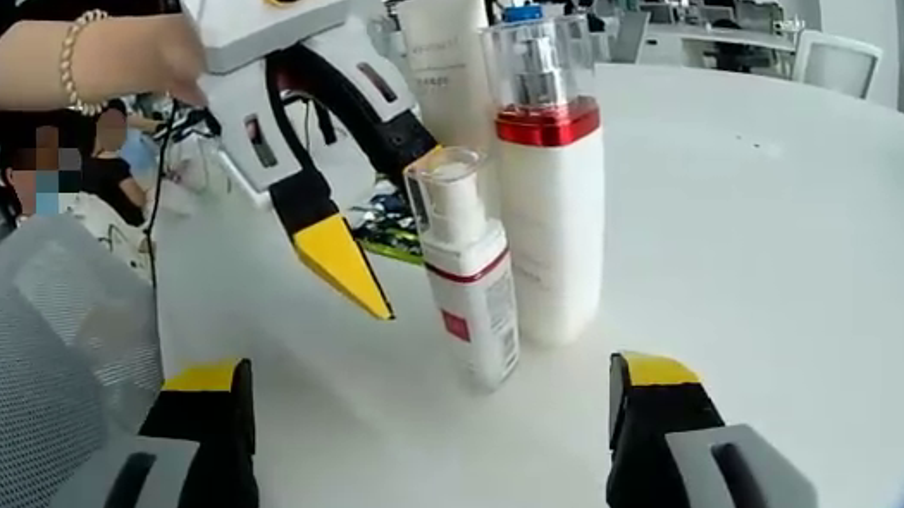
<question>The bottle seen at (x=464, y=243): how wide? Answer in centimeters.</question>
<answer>3.2</answer>
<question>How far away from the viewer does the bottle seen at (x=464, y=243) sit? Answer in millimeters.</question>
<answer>131</answer>
